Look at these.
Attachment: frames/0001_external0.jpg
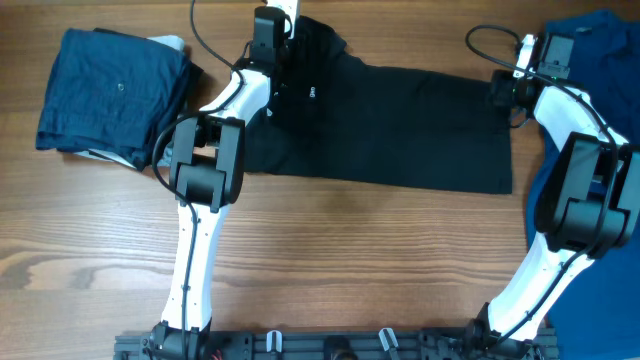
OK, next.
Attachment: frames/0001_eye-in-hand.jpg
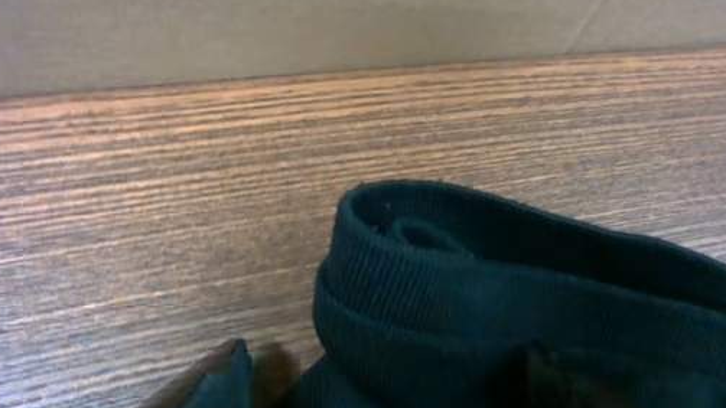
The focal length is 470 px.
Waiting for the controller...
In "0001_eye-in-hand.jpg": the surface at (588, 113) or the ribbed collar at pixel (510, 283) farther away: The surface at (588, 113)
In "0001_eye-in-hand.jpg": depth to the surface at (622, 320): 9.4 centimetres
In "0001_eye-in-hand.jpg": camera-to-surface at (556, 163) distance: 14.4 centimetres
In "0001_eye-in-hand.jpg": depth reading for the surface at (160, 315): 11.0 centimetres
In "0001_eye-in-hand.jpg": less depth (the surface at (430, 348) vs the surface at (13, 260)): The surface at (430, 348)
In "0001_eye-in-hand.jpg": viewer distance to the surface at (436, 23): 14.2 centimetres
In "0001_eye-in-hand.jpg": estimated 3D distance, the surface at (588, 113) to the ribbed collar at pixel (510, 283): 9.2 centimetres
